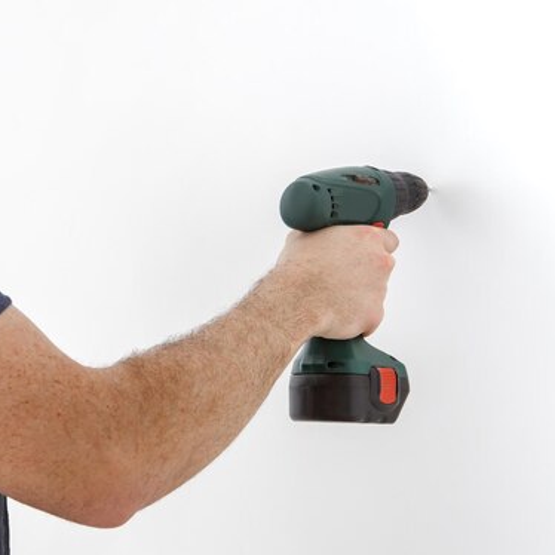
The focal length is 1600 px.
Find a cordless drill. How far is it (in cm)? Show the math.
Position in the image: (353, 359)
Edge pixels: (347, 422), (350, 166)
Apparent size = sqrt((350 - 347)**2 + (422 - 166)**2) = 256 px
True size ~ 23.5 cm
Depth = focal length * true size / apparent size = 1600 * 23.5 / 256 = 146.9 cm
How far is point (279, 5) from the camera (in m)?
1.68
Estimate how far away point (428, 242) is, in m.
1.59
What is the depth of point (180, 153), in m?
1.79
